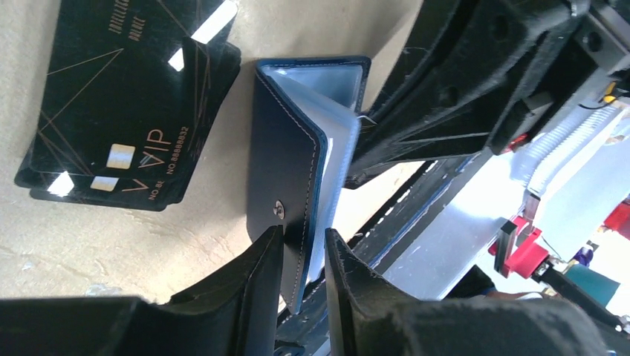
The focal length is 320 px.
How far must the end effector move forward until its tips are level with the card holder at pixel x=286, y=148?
Along where the gripper points, the separation between its tips and the card holder at pixel x=286, y=148 is 2.2 cm.
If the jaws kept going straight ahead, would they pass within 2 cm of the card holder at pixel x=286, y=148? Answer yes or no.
No
